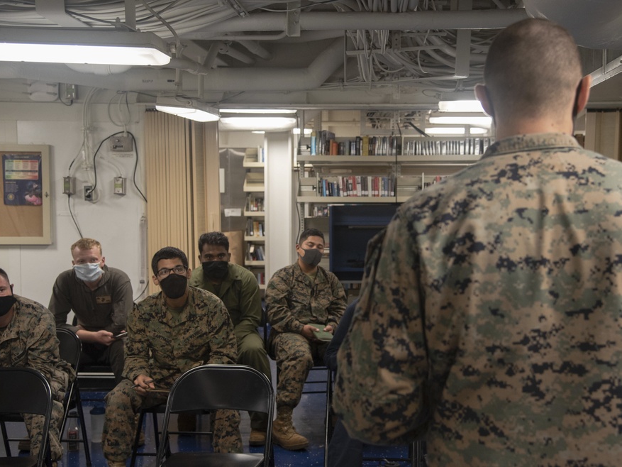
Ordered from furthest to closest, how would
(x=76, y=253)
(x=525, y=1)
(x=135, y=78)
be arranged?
(x=135, y=78)
(x=76, y=253)
(x=525, y=1)

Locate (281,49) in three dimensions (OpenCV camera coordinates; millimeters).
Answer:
(-333, -2060, 7018)

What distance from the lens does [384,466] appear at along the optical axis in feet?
11.8

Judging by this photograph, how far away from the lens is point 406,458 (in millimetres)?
3573

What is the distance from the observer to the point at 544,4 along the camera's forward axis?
225 centimetres

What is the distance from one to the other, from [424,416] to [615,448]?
31 centimetres

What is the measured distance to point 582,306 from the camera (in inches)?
39.2

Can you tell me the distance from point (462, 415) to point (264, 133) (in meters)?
7.53

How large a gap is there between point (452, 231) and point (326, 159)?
6037 mm

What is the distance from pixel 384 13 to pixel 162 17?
1.44 metres

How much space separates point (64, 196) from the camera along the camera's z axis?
22.8 ft

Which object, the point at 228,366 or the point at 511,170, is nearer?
the point at 511,170

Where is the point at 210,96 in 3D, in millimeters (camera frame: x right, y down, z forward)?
(-1119, -1526, 6984)

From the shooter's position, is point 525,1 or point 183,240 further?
point 183,240

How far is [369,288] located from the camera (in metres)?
1.09

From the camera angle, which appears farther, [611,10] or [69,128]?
[69,128]

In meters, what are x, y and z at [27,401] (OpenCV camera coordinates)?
(-1.37, 0.81, 3.04)

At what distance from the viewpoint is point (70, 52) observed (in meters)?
3.41

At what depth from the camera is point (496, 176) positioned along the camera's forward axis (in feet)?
3.41

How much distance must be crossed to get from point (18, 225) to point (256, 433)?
4.25 meters

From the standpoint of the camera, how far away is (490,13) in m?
4.07

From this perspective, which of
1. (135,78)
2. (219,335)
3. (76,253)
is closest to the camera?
(219,335)

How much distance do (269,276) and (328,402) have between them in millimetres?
4529
